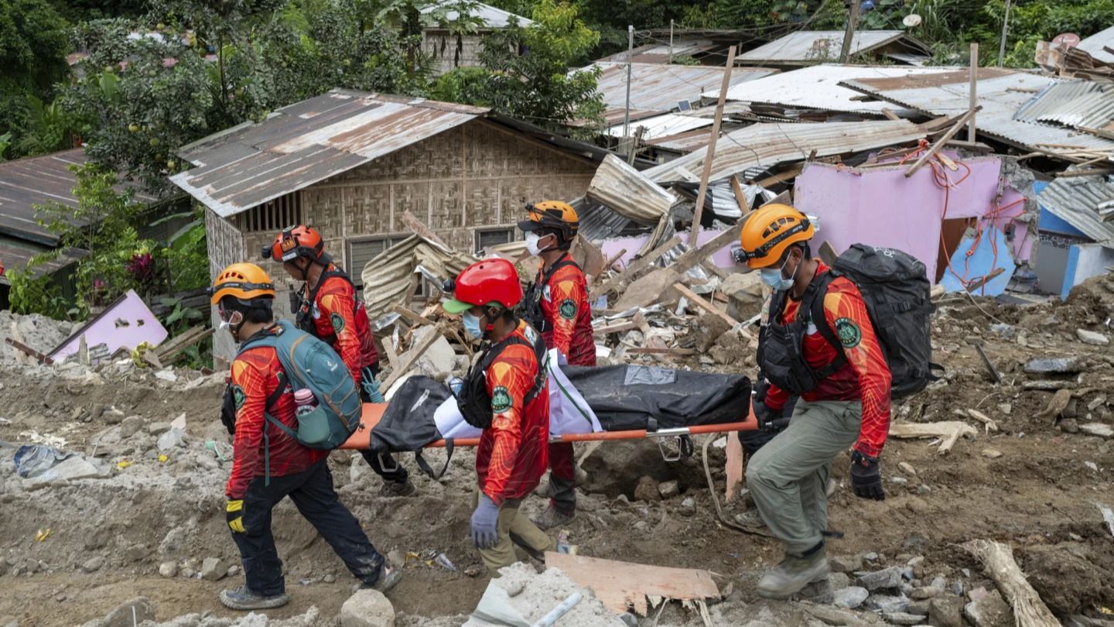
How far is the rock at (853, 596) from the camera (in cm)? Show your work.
Edges: (834, 596), (868, 596)
True size ~ 19.6 cm
Apparent size = 868 - 834 = 34 px
Focal length ~ 960 px
Depth = focal length * true size / apparent size = 960 * 19.6 / 34 = 553.4 cm
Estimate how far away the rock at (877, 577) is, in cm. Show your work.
Edges: (858, 582), (902, 575)
True size ~ 25.8 cm
Apparent size = sqrt((902 - 858)**2 + (582 - 575)**2) = 45 px
Depth = focal length * true size / apparent size = 960 * 25.8 / 45 = 550.4 cm
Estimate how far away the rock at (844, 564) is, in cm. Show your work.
Edges: (829, 563), (863, 561)
True size ~ 20.5 cm
Apparent size = sqrt((863 - 829)**2 + (563 - 561)**2) = 34 px
Depth = focal length * true size / apparent size = 960 * 20.5 / 34 = 578.8 cm
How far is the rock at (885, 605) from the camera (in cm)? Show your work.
Edges: (865, 602), (907, 605)
True size ~ 23.4 cm
Apparent size = sqrt((907 - 865)**2 + (605 - 602)**2) = 42 px
Depth = focal length * true size / apparent size = 960 * 23.4 / 42 = 534.9 cm
